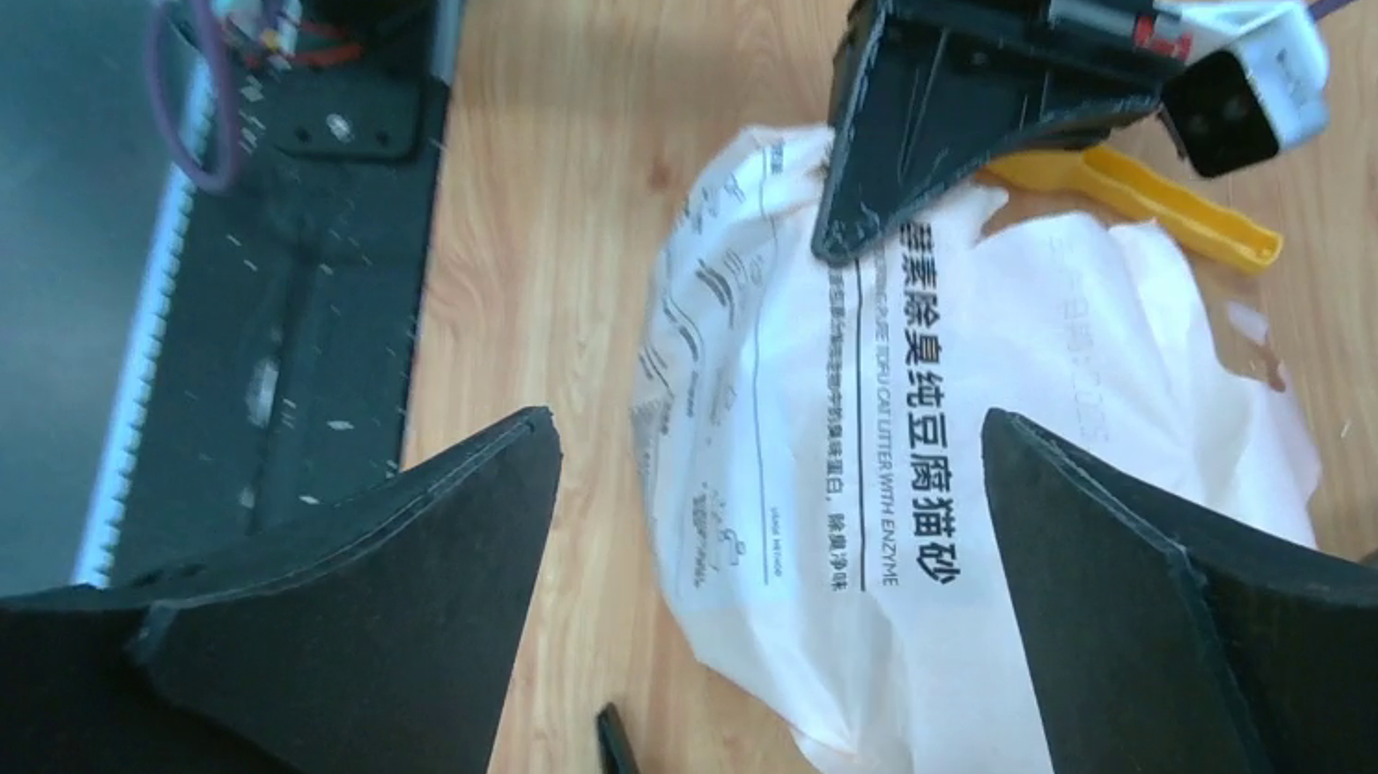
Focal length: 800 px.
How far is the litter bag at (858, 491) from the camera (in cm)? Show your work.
Real size ~ 19.9 cm
Edges: (691, 645), (1149, 226)
Apparent size = sqrt((1149 - 691)**2 + (645 - 226)**2) = 621 px
Distance = focal length * real size / apparent size = 800 * 19.9 / 621 = 25.6 cm
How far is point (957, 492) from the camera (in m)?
0.223
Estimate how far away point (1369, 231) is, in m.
0.459
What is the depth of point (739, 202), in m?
0.269
